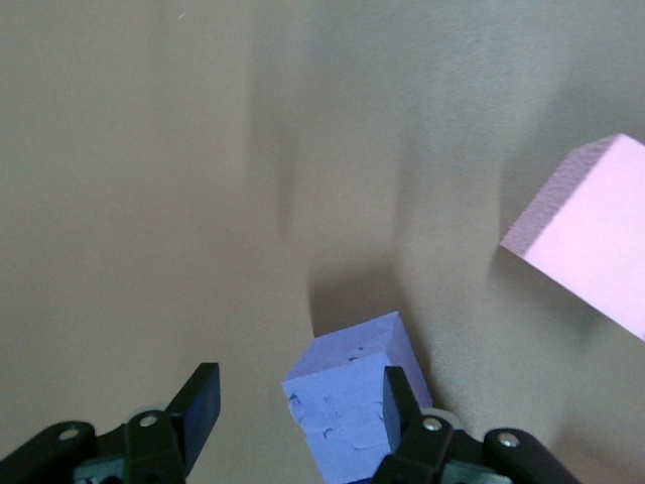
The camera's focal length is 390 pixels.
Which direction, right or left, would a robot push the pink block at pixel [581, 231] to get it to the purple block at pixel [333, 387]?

left

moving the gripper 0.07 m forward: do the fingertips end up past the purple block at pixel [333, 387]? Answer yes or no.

Yes

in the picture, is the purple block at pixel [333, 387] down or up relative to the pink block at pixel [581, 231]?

down

